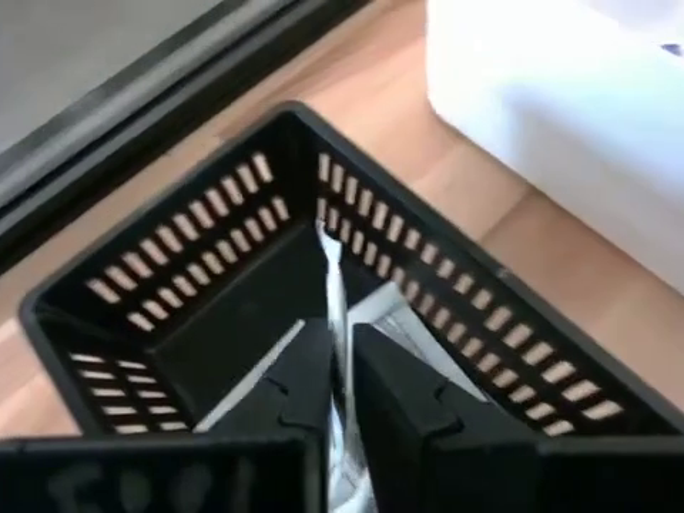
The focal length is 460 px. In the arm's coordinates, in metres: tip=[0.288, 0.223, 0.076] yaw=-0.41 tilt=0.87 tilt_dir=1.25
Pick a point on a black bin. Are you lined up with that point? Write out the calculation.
Black bin: at (200, 271)
Going straight down, the gripper lands at: (351, 402)
Offset right in the picture ≈ -0.054 m
Offset up in the picture ≈ 0.045 m
Picture right, in the arm's axes = (cos(yaw), sin(yaw)) = (cos(-0.41), sin(-0.41)) = (0.917, -0.399)
Picture up, in the arm's axes = (-sin(yaw), cos(yaw)) = (0.399, 0.917)
Move = offset right · picture right + offset up · picture up = -0.054 · (0.917, -0.399) + 0.045 · (0.399, 0.917) = (-0.032, 0.063) m
Target = tip + move = (0.288, 0.223) + (-0.032, 0.063) = (0.256, 0.286) m
Distance to move = √((-0.032)² + 0.063²) = 0.071 m
Lined up (within 0.02 m)? 0.071 ≥ 0.02, so no
